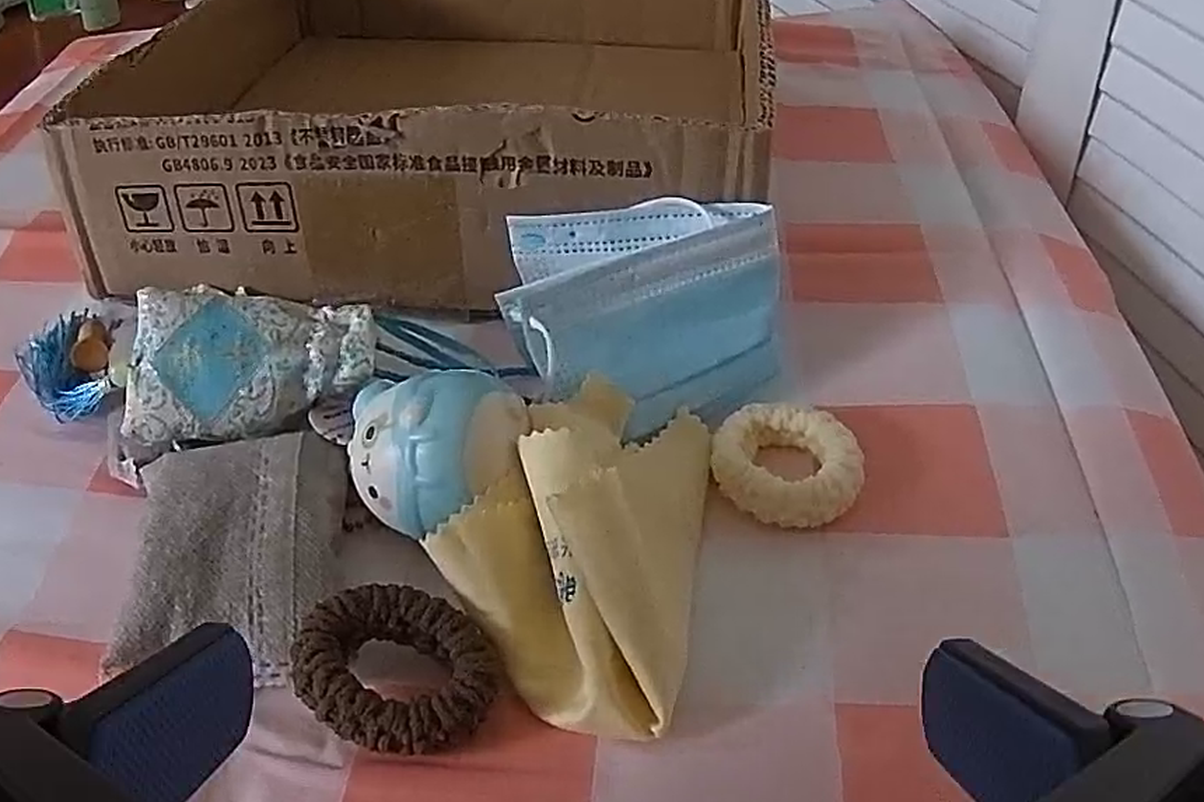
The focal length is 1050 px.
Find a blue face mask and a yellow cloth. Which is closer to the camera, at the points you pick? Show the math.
Blue face mask: at (661, 301), depth ≈ 30.0 cm
Yellow cloth: at (574, 560), depth ≈ 23.7 cm
Depths: 23.7 < 30.0
Answer: yellow cloth
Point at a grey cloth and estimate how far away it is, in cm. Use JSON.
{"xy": [241, 522], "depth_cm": 26.2}
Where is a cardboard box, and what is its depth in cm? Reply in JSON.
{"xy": [342, 123], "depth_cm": 31.4}
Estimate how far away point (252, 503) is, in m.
0.267
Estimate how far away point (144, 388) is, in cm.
28.7
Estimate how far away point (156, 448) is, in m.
0.296
